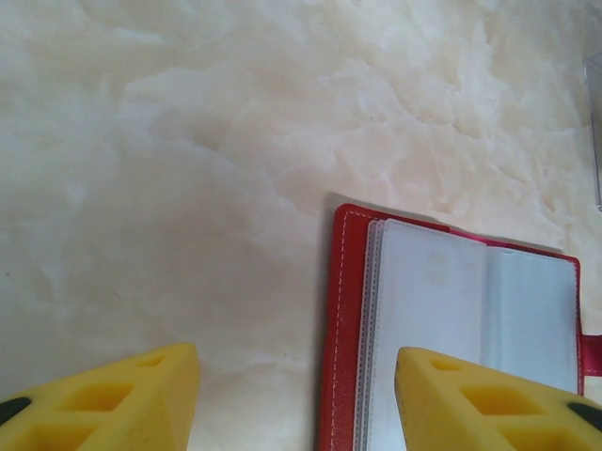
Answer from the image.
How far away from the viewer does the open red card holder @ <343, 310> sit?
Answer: That's 5.3 in.
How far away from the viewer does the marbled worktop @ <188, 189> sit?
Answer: That's 4.7 in.
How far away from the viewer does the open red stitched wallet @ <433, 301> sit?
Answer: That's 5.9 in.
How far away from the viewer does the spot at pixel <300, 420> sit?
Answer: That's 4.9 in.
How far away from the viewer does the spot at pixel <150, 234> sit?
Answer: That's 4.4 in.
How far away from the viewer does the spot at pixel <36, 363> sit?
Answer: That's 3.8 in.
